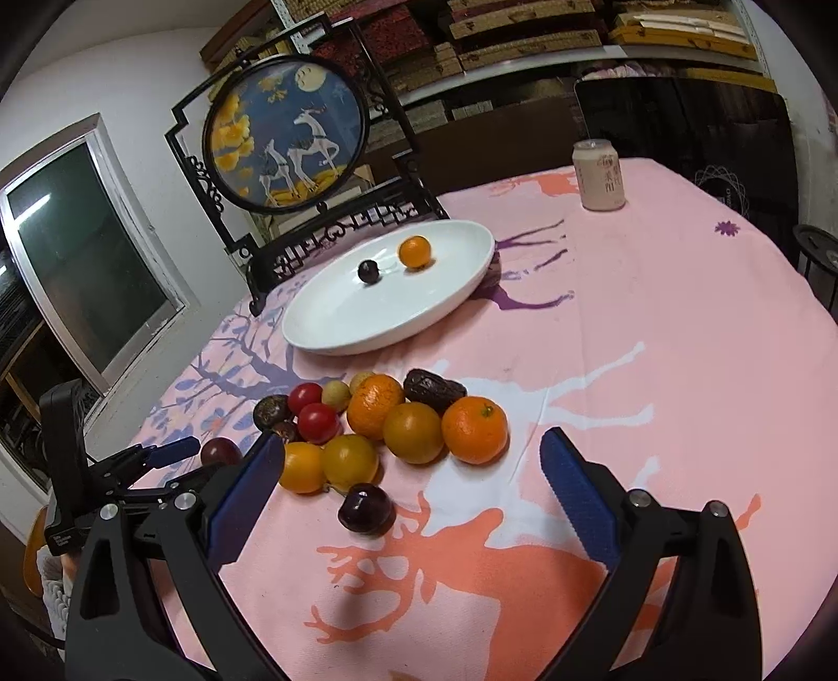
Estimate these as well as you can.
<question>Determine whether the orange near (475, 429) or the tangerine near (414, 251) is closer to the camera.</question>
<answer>The orange.</answer>
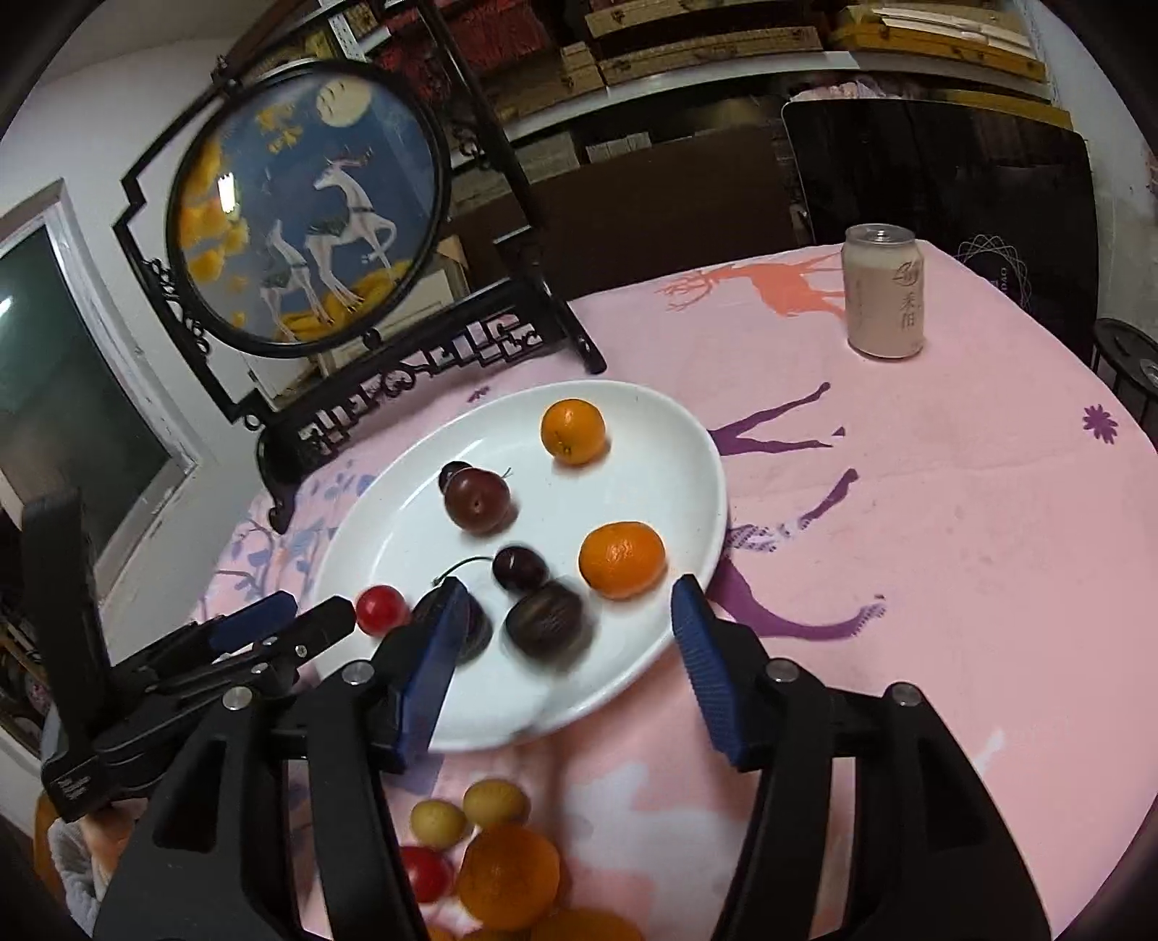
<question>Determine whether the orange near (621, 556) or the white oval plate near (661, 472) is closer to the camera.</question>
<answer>The orange.</answer>
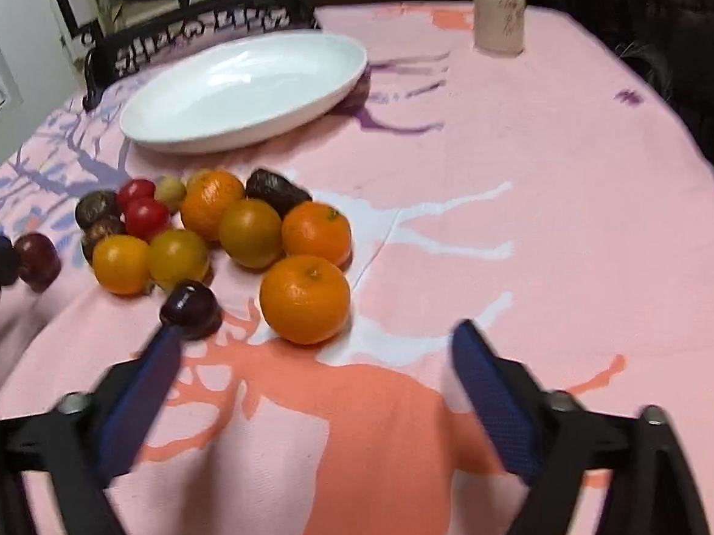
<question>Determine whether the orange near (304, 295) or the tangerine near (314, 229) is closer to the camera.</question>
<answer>The orange.</answer>
